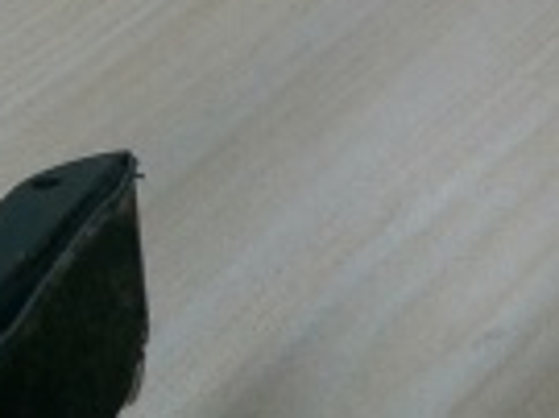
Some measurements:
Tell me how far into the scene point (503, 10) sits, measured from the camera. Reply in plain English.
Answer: Point (503, 10) sits 0.150 m from the camera.
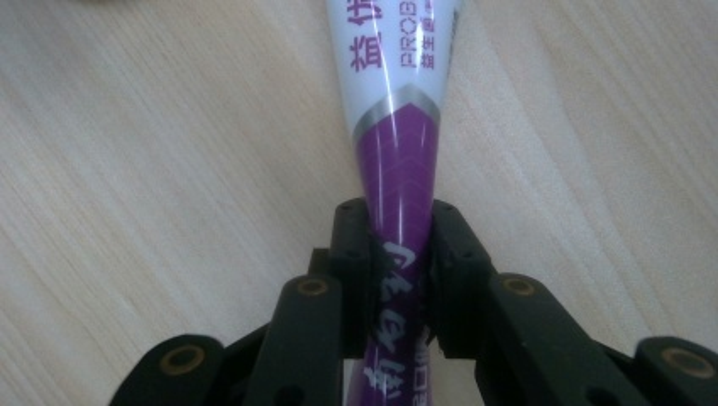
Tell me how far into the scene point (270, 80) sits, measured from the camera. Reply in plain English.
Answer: Point (270, 80) sits 0.117 m from the camera.
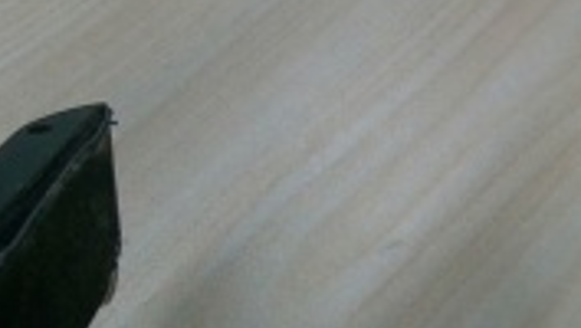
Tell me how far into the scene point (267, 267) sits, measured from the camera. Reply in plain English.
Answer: Point (267, 267) sits 0.126 m from the camera.
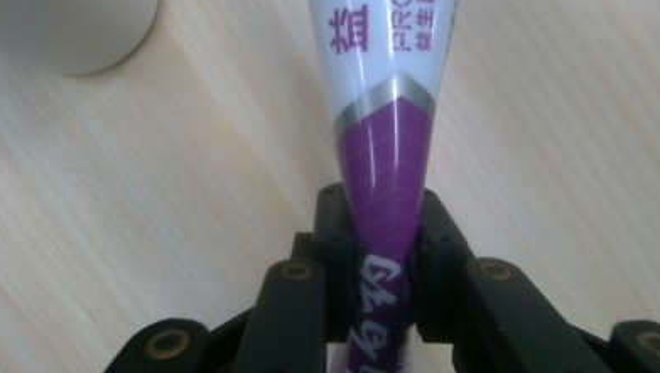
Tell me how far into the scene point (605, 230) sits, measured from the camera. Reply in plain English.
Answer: Point (605, 230) sits 0.158 m from the camera.
